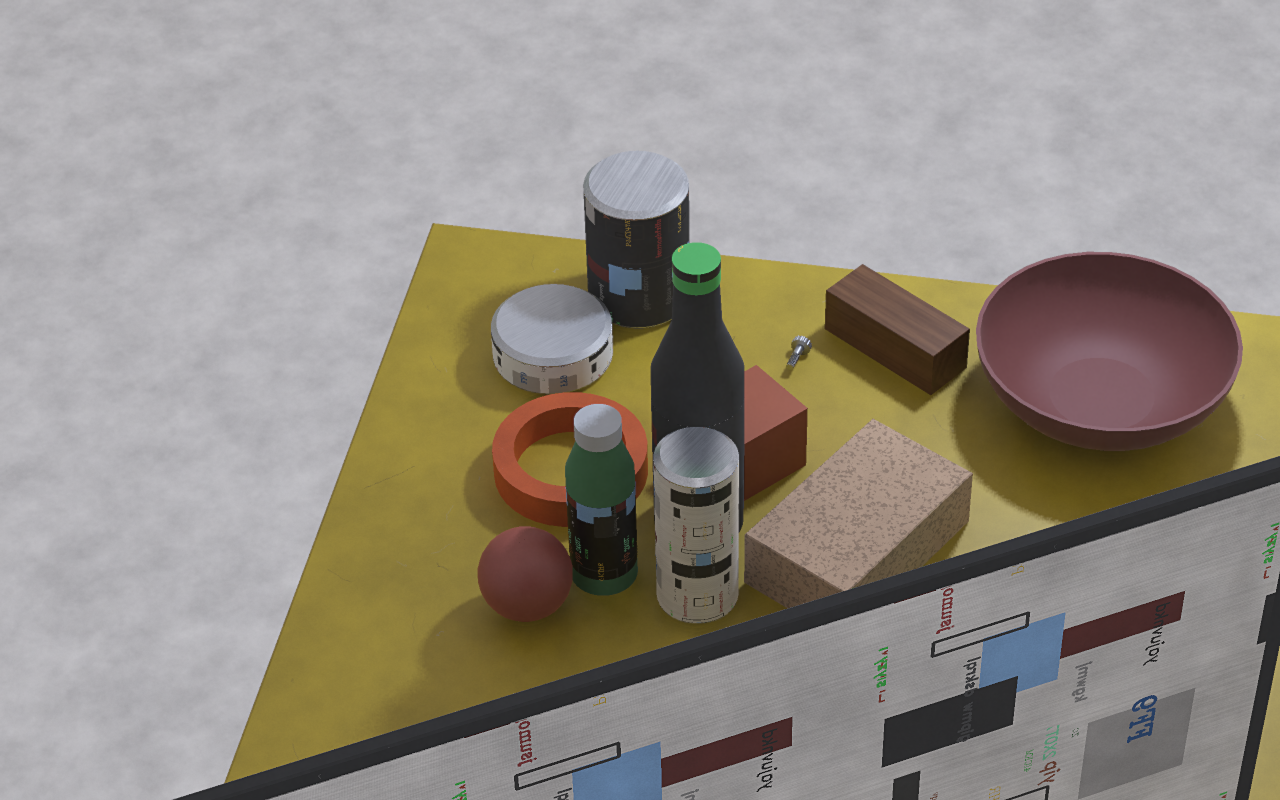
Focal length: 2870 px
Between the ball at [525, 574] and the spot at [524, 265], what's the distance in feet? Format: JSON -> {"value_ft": 1.2}
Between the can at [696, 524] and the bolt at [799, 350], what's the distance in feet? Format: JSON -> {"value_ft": 0.9}
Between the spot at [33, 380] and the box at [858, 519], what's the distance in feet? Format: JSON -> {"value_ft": 5.5}
